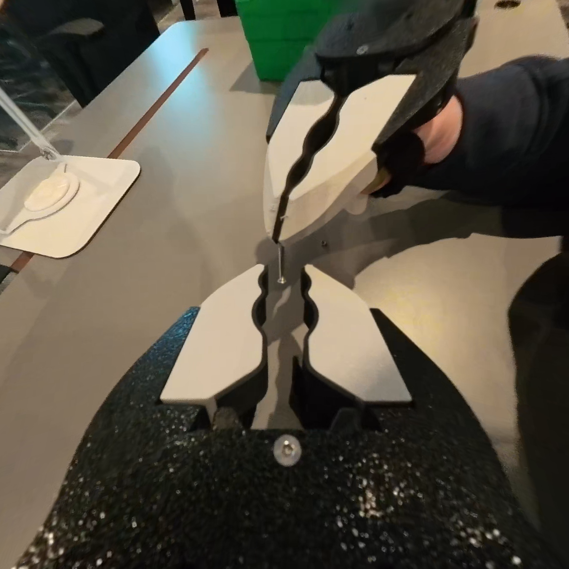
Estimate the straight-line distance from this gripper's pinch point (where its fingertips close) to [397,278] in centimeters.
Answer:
11.7

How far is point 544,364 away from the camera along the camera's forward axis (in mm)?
163

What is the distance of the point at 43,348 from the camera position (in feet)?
0.753

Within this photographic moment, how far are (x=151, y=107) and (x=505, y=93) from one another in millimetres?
495

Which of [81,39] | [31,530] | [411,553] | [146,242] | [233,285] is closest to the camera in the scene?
[411,553]

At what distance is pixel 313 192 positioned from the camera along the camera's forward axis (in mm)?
109

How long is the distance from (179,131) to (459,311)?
17.08 inches

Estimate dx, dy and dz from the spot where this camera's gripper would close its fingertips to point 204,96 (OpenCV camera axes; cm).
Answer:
(-13.6, -31.2, 26.3)

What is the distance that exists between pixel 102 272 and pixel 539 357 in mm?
394

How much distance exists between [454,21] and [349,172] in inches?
3.15

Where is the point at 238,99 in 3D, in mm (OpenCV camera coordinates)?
(-74, -299, 385)

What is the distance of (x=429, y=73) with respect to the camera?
103 mm

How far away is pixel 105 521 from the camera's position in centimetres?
4.1

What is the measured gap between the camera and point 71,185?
0.331 m

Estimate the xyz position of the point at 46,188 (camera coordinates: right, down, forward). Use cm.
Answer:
(-33.0, -13.4, 33.1)

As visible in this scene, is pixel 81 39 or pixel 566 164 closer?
pixel 566 164

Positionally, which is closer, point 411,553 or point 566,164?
point 411,553

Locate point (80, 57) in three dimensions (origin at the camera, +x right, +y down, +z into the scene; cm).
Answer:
(-56.9, -63.3, 66.7)

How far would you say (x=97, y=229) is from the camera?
0.295 meters

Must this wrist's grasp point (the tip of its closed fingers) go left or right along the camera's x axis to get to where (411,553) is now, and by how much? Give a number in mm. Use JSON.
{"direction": "right", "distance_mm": 20}

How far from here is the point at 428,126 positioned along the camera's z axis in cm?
13.3

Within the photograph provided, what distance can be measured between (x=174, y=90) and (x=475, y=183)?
0.508m

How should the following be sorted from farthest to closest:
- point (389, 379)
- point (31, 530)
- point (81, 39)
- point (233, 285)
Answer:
point (81, 39), point (31, 530), point (233, 285), point (389, 379)

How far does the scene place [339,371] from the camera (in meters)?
0.071

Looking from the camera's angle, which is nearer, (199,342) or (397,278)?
(199,342)

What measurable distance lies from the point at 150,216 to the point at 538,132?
366 millimetres

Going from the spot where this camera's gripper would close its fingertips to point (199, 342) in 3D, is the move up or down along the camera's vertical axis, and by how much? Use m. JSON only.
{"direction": "down", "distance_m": 0.028}
